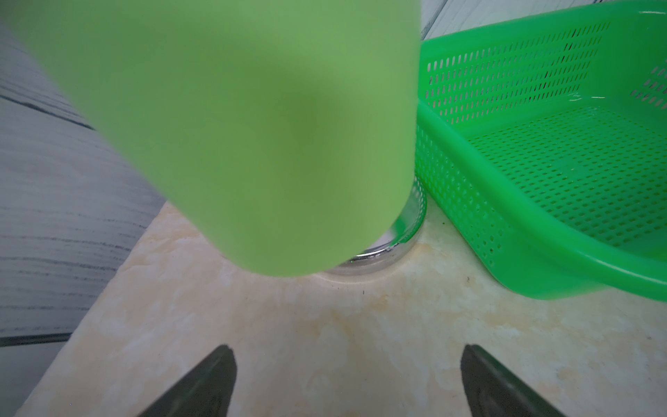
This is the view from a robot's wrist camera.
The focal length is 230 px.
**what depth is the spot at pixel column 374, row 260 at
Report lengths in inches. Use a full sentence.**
The spot at pixel column 374, row 260 sits 7.5in from the camera.

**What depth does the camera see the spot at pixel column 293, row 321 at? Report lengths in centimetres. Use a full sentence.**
The distance between the lens and the spot at pixel column 293, row 321 is 17.3cm.

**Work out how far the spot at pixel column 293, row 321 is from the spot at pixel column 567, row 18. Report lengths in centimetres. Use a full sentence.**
The distance from the spot at pixel column 293, row 321 to the spot at pixel column 567, row 18 is 40.4cm.

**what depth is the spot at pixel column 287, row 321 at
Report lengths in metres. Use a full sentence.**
From the viewpoint of this photo, the spot at pixel column 287, row 321 is 0.174m away.

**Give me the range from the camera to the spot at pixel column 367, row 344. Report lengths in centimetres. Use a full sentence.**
The camera is separated from the spot at pixel column 367, row 344 by 16.2cm.

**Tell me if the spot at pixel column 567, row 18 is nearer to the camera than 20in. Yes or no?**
yes

